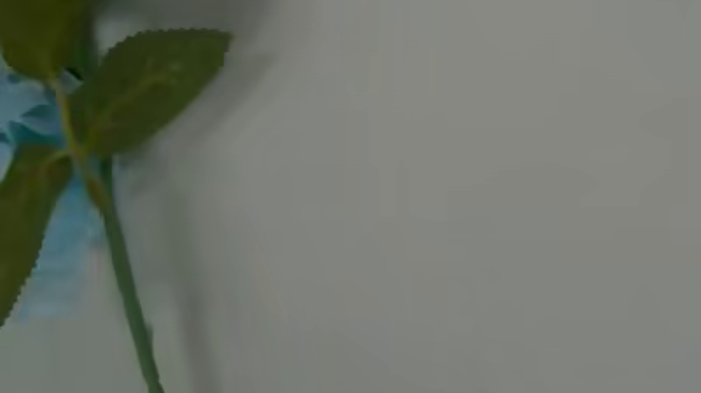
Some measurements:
### If a printer prints this photo starting from its bottom edge, which of the blue flower @ column 56, row 278 or the broad leaf @ column 135, row 88 gets printed first?
[1] the broad leaf
[2] the blue flower
2

### Which side of centre, left or right, is the only one the broad leaf @ column 135, row 88 is absent from?
[1] left
[2] right
2

### Going by the picture, should the large green leaf @ column 30, row 189 be shifted left or right to make it less off-centre?
[1] left
[2] right
2

